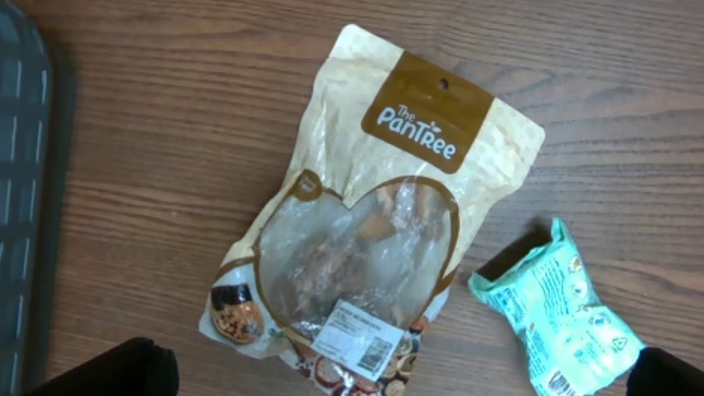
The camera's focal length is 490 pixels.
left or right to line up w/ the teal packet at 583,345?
right
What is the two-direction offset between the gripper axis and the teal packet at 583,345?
right: 0.120 meters; down: 0.151 meters
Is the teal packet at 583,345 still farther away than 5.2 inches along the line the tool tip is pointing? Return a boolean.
true
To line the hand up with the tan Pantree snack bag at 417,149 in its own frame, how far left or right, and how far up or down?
right: 0.013 meters; down: 0.036 meters
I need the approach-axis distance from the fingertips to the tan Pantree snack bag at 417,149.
around 0.216 meters
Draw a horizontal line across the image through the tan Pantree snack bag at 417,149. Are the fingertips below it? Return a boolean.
true
